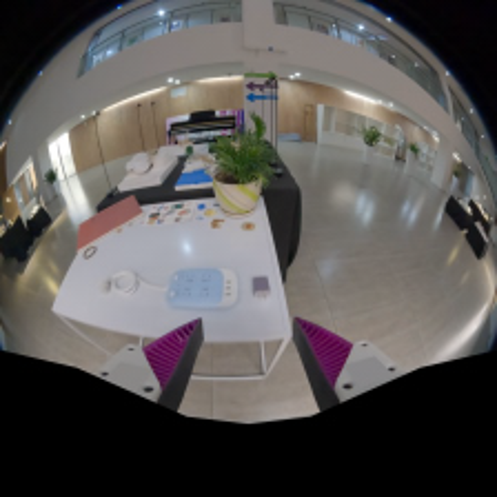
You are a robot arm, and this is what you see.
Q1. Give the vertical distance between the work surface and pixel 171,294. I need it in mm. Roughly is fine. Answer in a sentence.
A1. Its height is 31 millimeters.

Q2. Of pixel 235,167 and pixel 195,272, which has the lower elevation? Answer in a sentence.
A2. Pixel 195,272 is lower.

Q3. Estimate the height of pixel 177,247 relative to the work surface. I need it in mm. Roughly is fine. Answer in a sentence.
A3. Its height is 0 millimeters.

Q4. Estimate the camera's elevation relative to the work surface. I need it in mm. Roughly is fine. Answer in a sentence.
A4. The camera is at 422 millimeters.

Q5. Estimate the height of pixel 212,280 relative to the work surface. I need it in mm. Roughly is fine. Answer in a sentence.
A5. Its height is 33 millimeters.

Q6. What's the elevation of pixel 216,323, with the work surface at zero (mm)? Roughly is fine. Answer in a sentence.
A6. Its height is 0 millimeters.

